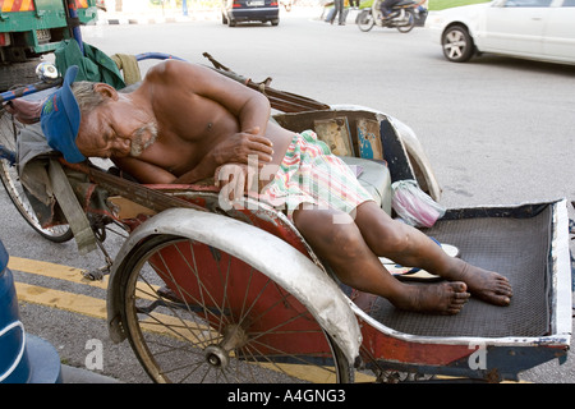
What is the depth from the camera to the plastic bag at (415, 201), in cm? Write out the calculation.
Edges: (391, 185), (435, 223)
Physical size parallel to the image plane ~ 30.3 cm
Size in the image = sqrt((435 - 391)**2 + (223 - 185)**2) = 58 px
Focal length ~ 530 px
Depth = focal length * physical size / size in the image = 530 * 30.3 / 58 = 276.9 cm
